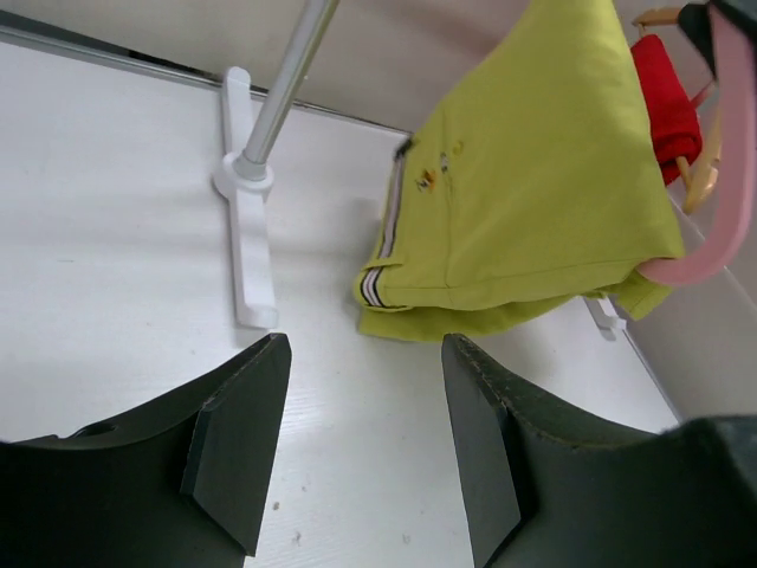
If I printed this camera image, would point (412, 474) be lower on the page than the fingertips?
yes
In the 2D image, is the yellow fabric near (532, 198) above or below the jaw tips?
above
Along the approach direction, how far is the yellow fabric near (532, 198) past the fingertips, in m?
roughly 0.186 m
